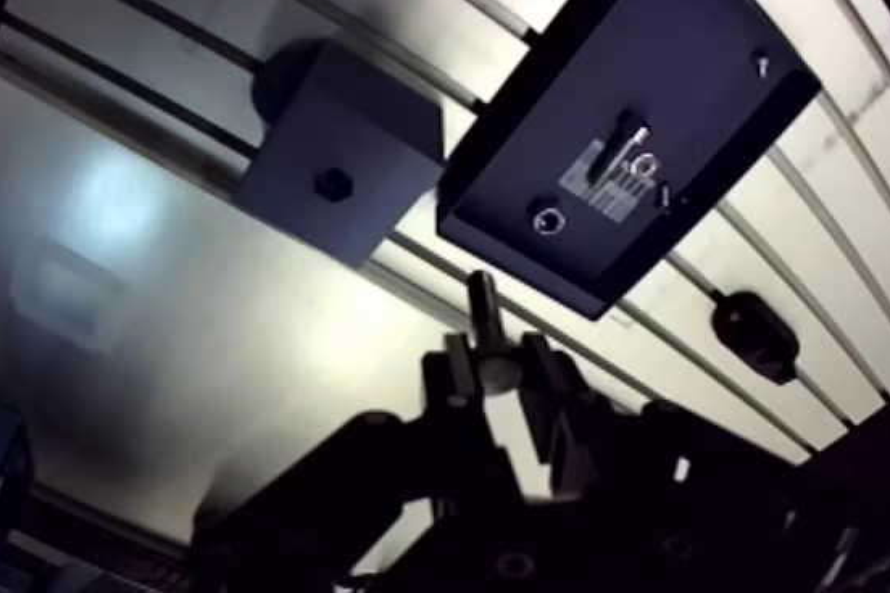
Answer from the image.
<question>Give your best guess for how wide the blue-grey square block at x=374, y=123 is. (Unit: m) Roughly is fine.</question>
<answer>About 0.07 m</answer>
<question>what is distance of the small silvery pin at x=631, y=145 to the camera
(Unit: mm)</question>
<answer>About 313 mm</answer>
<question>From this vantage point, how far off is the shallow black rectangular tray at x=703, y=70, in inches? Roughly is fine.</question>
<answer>About 11 in</answer>
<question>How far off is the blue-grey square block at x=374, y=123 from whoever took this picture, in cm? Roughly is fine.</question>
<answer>About 27 cm</answer>
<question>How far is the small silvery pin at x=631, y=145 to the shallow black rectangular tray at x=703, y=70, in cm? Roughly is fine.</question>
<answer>About 6 cm</answer>
